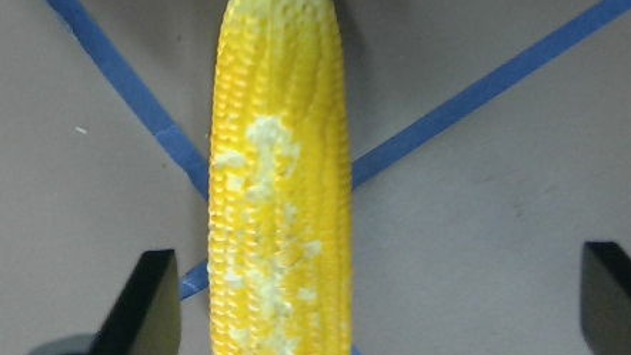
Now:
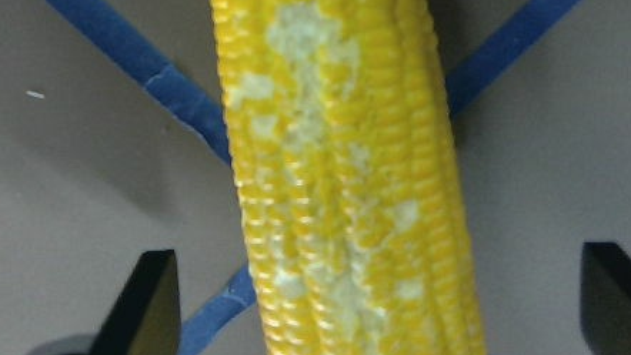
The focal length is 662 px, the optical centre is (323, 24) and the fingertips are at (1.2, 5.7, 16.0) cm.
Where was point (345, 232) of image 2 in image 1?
[274, 254]
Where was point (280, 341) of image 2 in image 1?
[222, 315]
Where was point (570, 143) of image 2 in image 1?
[431, 215]
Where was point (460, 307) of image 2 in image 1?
[337, 310]
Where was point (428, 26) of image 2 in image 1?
[344, 137]
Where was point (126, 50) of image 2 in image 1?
[147, 111]
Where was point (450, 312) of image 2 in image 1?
[330, 312]
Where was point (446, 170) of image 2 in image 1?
[340, 227]
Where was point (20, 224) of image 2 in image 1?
[55, 213]
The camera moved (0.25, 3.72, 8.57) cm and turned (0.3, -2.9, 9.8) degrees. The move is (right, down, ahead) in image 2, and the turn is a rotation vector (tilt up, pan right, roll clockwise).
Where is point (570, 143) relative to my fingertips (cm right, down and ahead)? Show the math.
In image 1: (431, 215)
Lens distortion: small
Without the rotation = (431, 215) rotated by (-0.3, 2.9, -9.8) degrees = (498, 197)
Parallax in x = 498 - 570 = -72 px
Pixels from centre = 498 - 323 = 175 px
Depth = (focal length * move right - pixels from centre * move ahead) / parallax = (662 * 0.25 - 175 * 8.57) / (-72) = (165.5 - 1499.75) / (-72) = -1334.25 / (-72) = 18.5 cm
Right of the camera = (x - centre x) * depth / focal length = (570 - 323) * 18.5 / 662 = 6.9 cm
Down from the camera = (y - centre y) * depth / focal length = (143 - 24) * 18.5 / 662 = 3.3 cm
From the fingertips = (right, down, depth) - fingertips = (6.9, 3.3, 18.5) - (1.2, 5.7, 16.0) = (5.7, -2.4, 2.5) cm
Between the fingers? no
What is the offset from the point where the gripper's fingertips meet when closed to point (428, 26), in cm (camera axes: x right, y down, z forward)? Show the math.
In image 1: (344, 137)
Lens distortion: small
Without the rotation = (344, 137) rotated by (-0.3, 2.9, -9.8) degrees = (397, 133)
Parallax in y = 133 - 26 = 107 px
Pixels from centre = 133 - 24 = 109 px
Depth = (focal length * move down - pixels from centre * move ahead) / parallax = (662 * 3.72 - 109 * 8.57) / 107 = (2462.64 - 934.13) / 107 = 1528.51 / 107 = 14.3 cm
Right of the camera = (x - centre x) * depth / focal length = (428 - 323) * 14.3 / 662 = 2.3 cm
Down from the camera = (y - centre y) * depth / focal length = (26 - 24) * 14.3 / 662 = 0.0 cm
From the fingertips = (right, down, depth) - fingertips = (2.3, 0.0, 14.3) - (1.2, 5.7, 16.0) = (1.1, -5.7, -1.7) cm
Between the fingers? no
